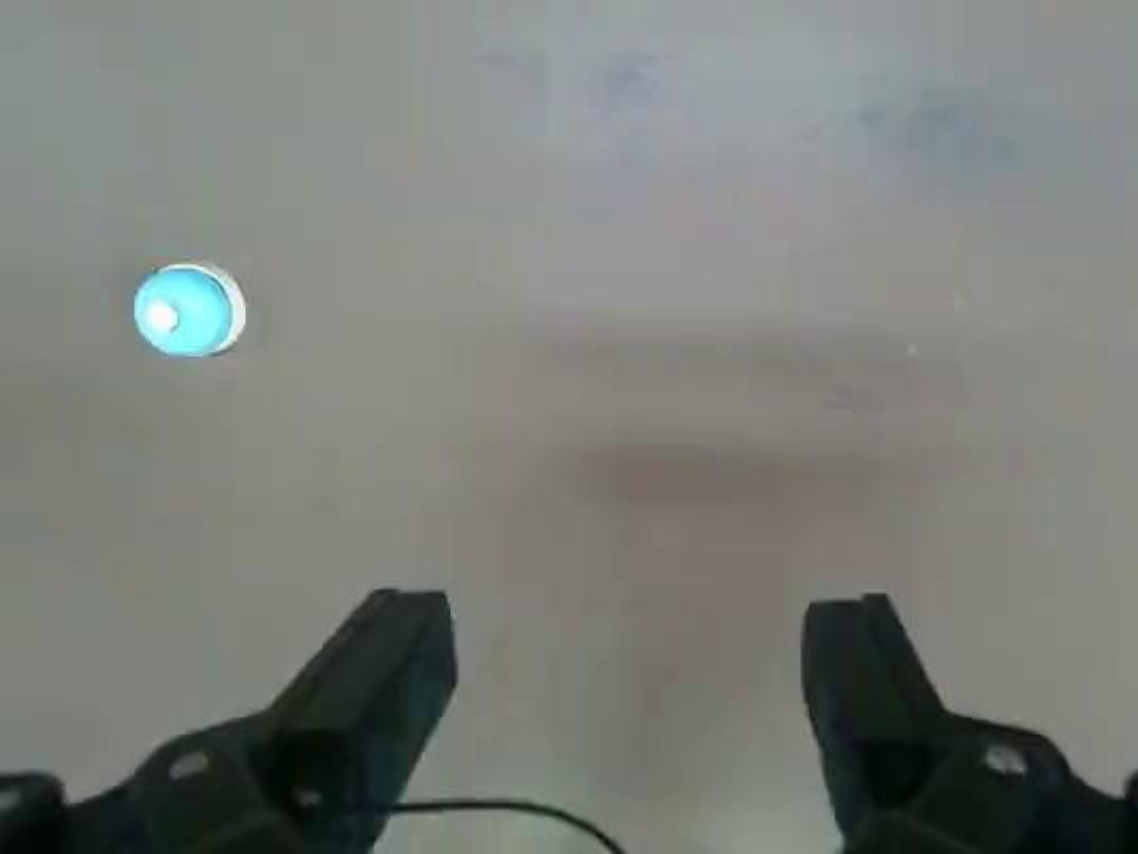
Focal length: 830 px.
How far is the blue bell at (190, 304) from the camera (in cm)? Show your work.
Actual size ~ 6.1 cm
Endpoints: (190, 263), (190, 355)
Apparent size = 355 - 263 = 92 px
Depth = focal length * actual size / apparent size = 830 * 6.1 / 92 = 55.0 cm
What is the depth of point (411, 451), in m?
0.58
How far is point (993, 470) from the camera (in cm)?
58.3
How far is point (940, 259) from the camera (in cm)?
55.2
